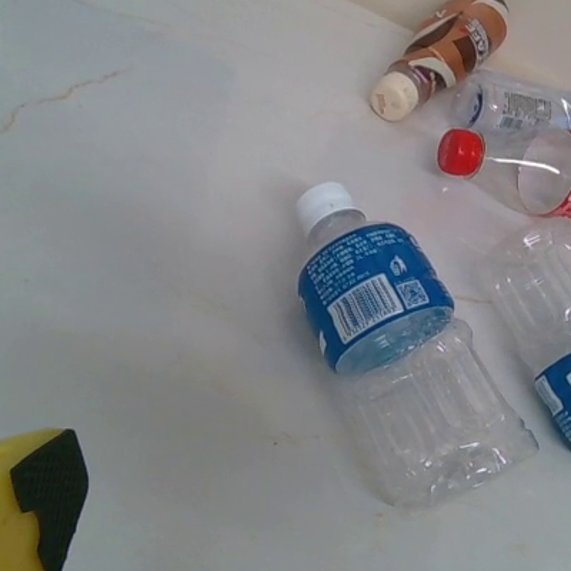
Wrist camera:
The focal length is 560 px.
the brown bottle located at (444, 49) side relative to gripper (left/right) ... right
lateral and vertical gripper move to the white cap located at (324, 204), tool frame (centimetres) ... 1.7 to the left, then 3.0 down
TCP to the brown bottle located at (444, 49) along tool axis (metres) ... 0.377
